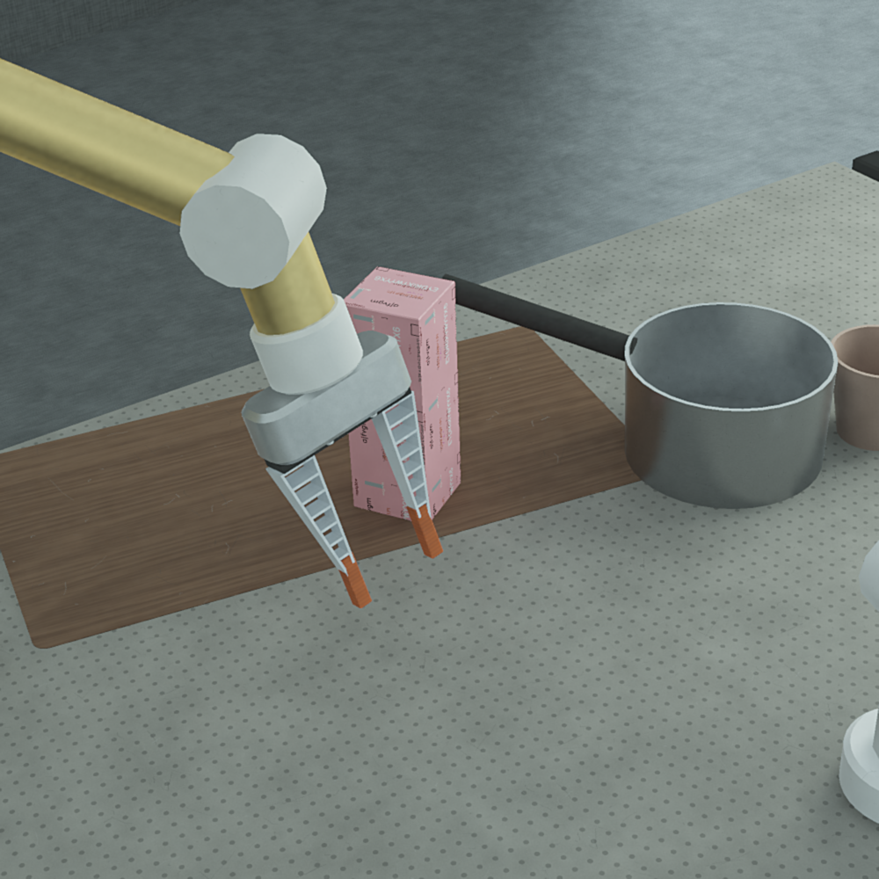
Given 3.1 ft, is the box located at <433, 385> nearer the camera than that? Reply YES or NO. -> NO
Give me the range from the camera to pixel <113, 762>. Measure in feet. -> roughly 3.7 ft
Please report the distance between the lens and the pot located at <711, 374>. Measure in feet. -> roughly 4.8 ft
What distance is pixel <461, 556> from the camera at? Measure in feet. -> roughly 4.3 ft
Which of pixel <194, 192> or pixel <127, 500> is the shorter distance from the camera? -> pixel <194, 192>
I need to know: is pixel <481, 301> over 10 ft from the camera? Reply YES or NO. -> NO
